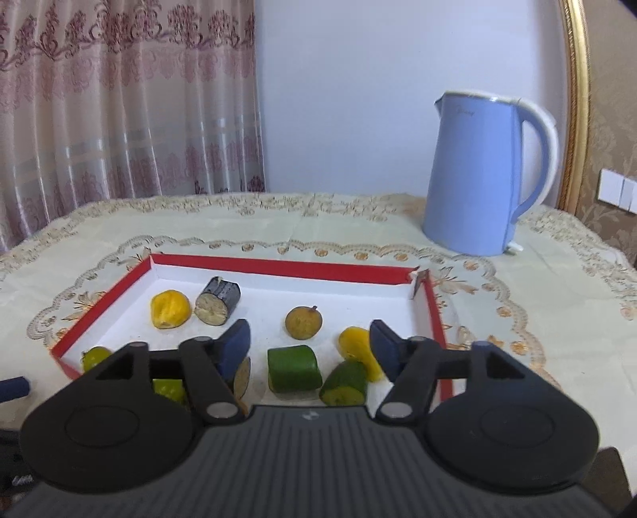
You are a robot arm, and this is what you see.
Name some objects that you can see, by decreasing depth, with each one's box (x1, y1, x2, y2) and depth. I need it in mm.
1. blue electric kettle: [423, 91, 559, 256], 366 mm
2. red and white box: [51, 254, 446, 406], 305 mm
3. yellow vegetable piece: [150, 290, 191, 329], 256 mm
4. round brown fruit: [285, 306, 322, 340], 244 mm
5. yellow vegetable piece: [338, 326, 384, 382], 216 mm
6. green cucumber piece: [267, 345, 322, 393], 178 mm
7. green cucumber piece: [319, 361, 367, 406], 177 mm

